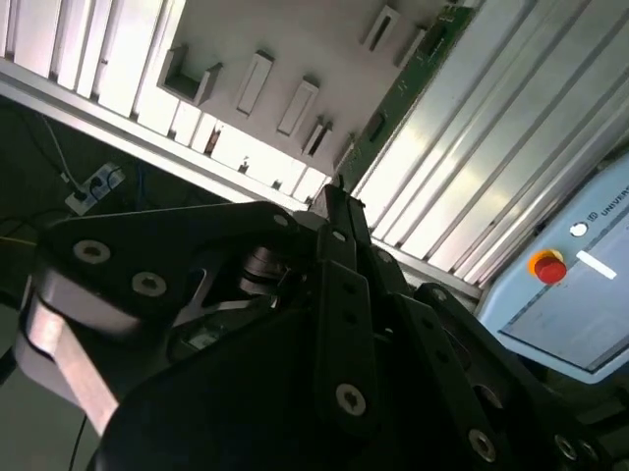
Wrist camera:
gripper opening for the red button - 2.8 cm
